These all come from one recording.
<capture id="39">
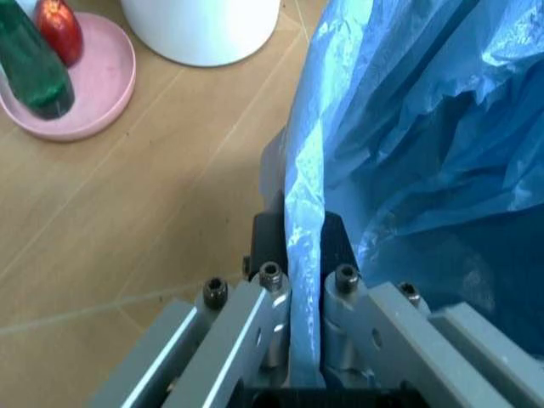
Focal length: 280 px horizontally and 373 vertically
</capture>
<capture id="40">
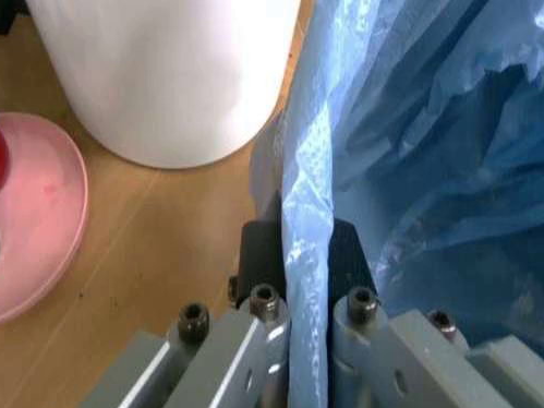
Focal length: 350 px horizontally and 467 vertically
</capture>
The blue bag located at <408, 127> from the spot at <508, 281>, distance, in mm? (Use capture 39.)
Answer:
The distance is about 115 millimetres.
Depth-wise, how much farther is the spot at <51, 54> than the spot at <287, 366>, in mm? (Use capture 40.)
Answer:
It's 310 millimetres farther away.
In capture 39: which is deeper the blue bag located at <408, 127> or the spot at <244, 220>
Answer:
I'd go with the spot at <244, 220>.
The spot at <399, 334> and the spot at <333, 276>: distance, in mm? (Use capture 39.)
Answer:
I'd say 30 millimetres.
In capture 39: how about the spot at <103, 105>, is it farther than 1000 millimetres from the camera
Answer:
No.
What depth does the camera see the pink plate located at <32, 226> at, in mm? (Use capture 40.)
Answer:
Somewhere near 425 millimetres.
